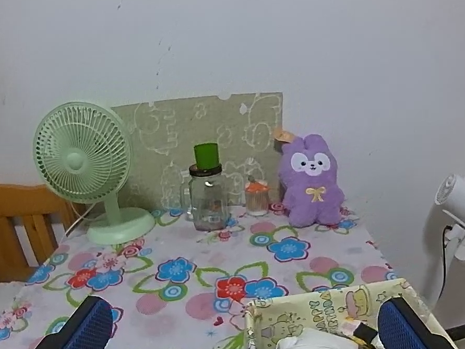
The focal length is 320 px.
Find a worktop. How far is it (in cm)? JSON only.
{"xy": [299, 246], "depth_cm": 62.2}
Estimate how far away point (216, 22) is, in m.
0.659
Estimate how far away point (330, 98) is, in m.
0.732
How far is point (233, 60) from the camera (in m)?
0.698
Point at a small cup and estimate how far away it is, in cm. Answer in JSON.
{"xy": [256, 197], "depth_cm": 74.2}
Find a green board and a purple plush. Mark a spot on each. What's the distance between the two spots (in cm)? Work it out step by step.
Green board: pixel (205, 132), depth ≈ 76.9 cm
Purple plush: pixel (311, 184), depth ≈ 68.8 cm
Offset in the image plane ≈ 27.5 cm
Depth offset = 76.9 - 68.8 = 8.1 cm
Distance = √(offset in the image plane² + depth offset²) = √(27.5² + 8.1²) = 28.7 cm
